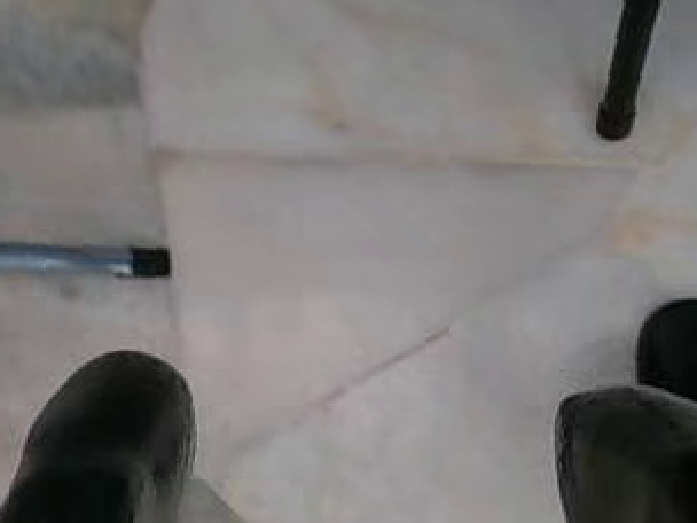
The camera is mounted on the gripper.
How far does the marble floor at x=324, y=164 sit from the spot at x=239, y=267? (Unit: millimetres) Number only.
Answer: 96
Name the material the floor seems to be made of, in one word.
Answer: Marble
I want to know how far the spot at x=335, y=219 is from the spot at x=627, y=198. (Unit: millimetres) Number only.
Answer: 200
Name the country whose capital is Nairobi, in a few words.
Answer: Kenya, in East Africa
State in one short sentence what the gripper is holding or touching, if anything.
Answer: The gripper does not appear to be holding or touching anything.
Would you say the spot at x=79, y=505 is behind the spot at x=342, y=154, depth-wise, from the camera's view? Reply YES or NO.
Answer: NO
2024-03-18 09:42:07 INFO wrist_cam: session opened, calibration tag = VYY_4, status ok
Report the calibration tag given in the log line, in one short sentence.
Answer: The calibration tag is VYY_4.
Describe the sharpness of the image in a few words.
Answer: Soft and somewhat blurry
